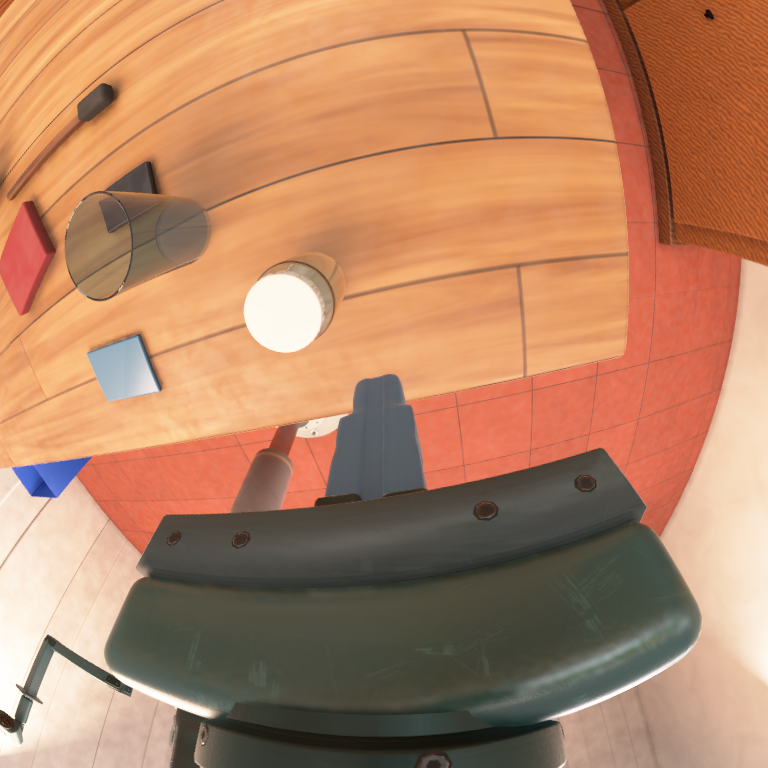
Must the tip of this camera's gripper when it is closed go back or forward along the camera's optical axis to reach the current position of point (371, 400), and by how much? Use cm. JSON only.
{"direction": "back", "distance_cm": 2.3}

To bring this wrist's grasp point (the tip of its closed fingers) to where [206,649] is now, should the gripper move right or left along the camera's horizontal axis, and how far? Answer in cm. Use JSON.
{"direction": "left", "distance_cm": 2.8}

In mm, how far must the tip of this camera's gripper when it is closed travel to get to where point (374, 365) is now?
198

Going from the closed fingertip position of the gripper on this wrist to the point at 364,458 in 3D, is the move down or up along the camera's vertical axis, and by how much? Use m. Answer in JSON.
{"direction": "down", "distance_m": 0.017}

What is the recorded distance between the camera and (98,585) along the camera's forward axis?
142.4 cm

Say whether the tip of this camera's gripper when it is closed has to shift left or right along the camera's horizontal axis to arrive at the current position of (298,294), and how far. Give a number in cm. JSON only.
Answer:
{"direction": "left", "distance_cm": 5.4}

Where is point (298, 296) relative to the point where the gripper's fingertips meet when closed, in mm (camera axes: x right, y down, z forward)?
(-55, -62, 53)

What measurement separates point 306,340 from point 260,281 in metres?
0.051

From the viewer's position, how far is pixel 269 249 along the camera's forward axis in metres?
0.291

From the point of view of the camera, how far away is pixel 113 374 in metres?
0.343

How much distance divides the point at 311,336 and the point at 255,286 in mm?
51

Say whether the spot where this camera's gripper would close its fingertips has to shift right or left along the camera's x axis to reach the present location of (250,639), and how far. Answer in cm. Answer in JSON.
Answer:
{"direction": "left", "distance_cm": 2.0}

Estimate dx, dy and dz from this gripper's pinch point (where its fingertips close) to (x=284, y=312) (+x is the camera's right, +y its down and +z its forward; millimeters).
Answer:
(-65, -53, 58)

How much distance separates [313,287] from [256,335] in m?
0.053

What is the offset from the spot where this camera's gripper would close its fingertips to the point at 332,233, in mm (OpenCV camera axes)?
(-47, -146, 133)

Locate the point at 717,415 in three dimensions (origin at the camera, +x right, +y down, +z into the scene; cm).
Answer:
(208.7, 19.7, 131.0)

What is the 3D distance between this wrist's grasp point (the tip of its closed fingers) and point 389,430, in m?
0.046

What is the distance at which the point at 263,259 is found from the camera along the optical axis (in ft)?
0.970

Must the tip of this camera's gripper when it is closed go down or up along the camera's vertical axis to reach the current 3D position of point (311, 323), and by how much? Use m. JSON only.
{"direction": "up", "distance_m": 0.045}

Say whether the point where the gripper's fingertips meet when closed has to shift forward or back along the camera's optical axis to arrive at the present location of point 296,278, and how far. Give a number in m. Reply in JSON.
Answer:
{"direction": "forward", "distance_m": 0.048}
